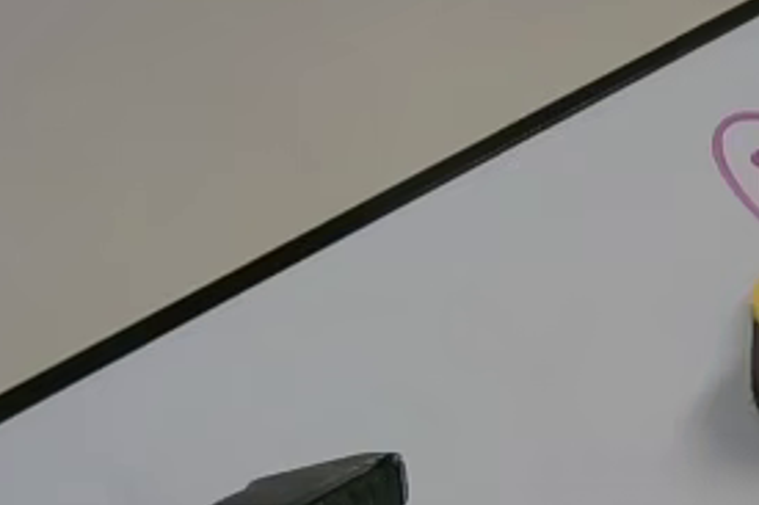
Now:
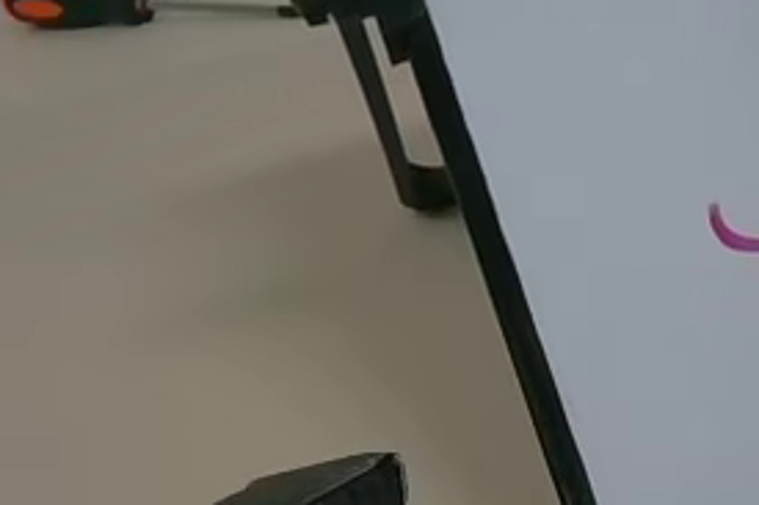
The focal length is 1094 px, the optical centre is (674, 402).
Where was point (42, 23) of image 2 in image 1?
out of view
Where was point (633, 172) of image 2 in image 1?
out of view
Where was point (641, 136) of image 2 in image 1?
out of view
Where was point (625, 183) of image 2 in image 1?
out of view
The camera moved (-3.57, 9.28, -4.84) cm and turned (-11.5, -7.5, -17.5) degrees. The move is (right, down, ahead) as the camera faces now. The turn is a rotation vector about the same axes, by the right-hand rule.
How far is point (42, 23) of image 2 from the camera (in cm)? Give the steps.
Match in image 1: out of view, so can't triangulate
Depth by eye: about 46.4 cm
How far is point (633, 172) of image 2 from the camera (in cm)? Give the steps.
Match in image 1: out of view, so can't triangulate
Depth by eye: about 17.9 cm
